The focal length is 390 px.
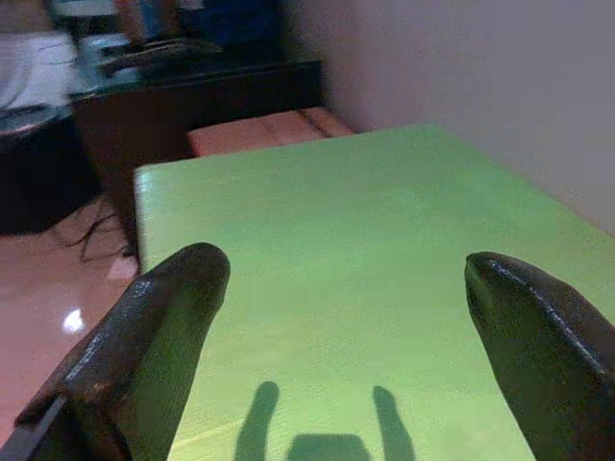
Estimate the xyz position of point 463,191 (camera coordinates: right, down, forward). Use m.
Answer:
(0.189, -0.051, 0.480)

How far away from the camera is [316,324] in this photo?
316mm

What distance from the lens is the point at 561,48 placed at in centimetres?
40.4

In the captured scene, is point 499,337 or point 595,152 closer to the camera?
point 499,337

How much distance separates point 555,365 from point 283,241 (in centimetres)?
34.2

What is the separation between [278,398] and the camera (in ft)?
0.871

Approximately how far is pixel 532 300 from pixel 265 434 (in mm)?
220

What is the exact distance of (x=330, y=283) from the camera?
35.3cm

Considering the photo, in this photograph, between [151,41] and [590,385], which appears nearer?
[590,385]

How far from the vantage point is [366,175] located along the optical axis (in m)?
0.514

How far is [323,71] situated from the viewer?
2.958 ft

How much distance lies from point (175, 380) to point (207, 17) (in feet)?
3.411

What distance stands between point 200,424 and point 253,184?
0.304 metres

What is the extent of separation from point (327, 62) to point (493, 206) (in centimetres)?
58.3

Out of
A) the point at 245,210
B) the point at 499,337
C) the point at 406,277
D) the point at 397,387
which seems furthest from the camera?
the point at 245,210

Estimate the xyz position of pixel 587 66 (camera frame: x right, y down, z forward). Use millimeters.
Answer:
(278, -168, 386)

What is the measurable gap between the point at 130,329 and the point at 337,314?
0.271 metres

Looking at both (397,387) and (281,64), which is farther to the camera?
(281,64)

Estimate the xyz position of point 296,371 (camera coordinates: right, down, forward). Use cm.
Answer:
(-1.1, 10.0, 28.2)

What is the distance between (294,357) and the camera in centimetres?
29.1

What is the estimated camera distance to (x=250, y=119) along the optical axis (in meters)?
0.866

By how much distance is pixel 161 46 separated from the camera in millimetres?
846

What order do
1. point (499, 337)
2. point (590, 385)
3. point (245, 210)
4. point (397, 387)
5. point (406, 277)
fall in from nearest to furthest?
1. point (590, 385)
2. point (499, 337)
3. point (397, 387)
4. point (406, 277)
5. point (245, 210)
